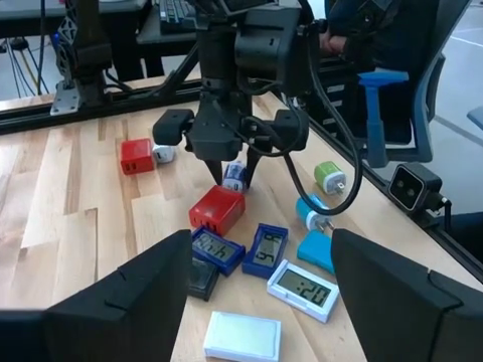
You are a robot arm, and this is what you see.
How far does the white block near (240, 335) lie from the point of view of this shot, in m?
0.272 m
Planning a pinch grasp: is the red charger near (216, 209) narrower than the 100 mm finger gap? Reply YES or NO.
YES
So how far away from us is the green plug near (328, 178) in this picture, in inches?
16.4 in
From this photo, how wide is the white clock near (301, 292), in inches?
1.5 in
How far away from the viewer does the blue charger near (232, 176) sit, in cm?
44.1 cm
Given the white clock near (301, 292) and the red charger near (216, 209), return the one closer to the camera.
the white clock
